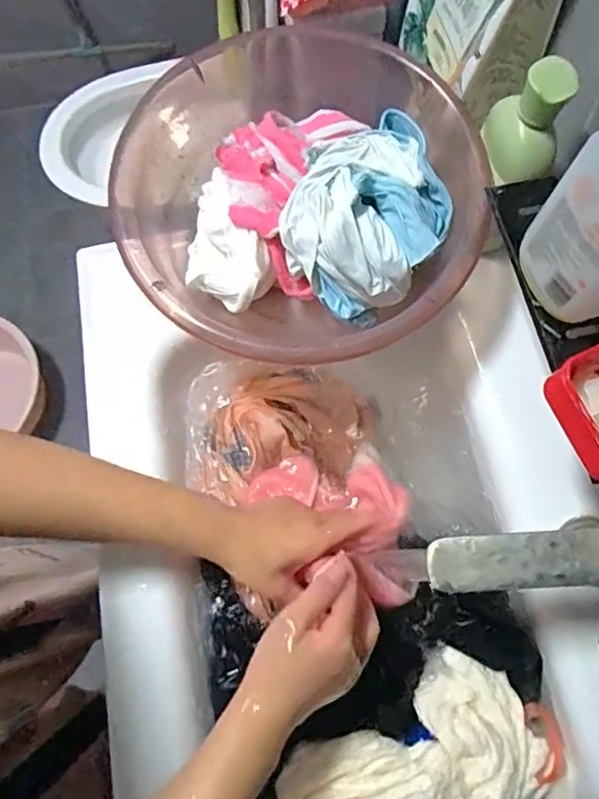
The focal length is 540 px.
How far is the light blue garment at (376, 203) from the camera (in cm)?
51.9
